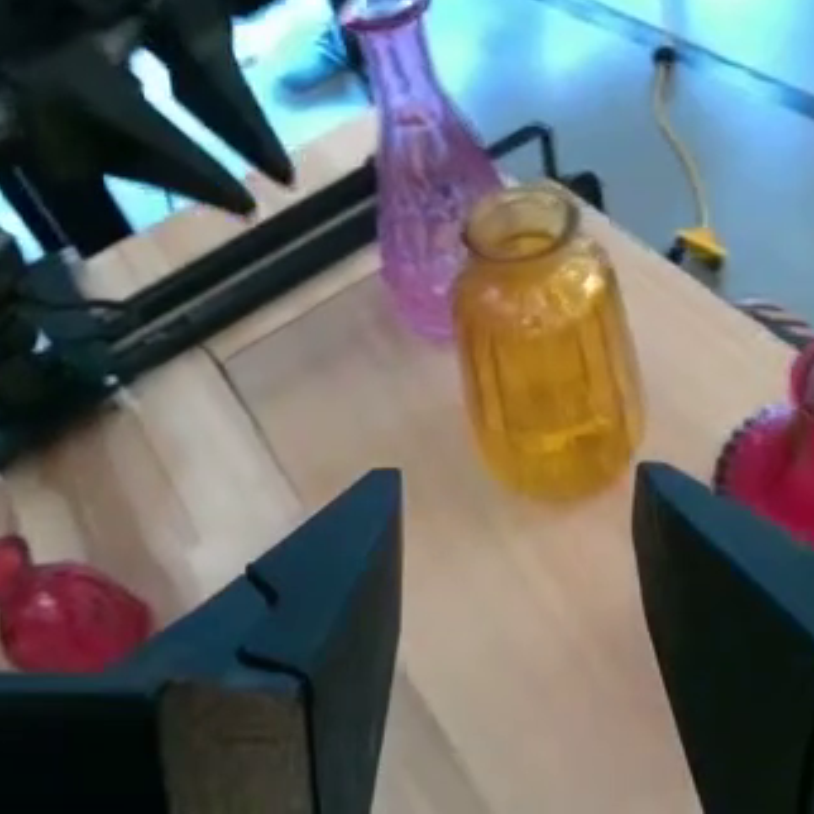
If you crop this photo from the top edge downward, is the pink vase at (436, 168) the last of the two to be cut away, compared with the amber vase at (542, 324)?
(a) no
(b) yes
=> a
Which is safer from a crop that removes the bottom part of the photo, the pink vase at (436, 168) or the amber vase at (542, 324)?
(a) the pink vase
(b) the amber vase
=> a
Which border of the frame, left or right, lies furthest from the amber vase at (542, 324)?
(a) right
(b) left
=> b
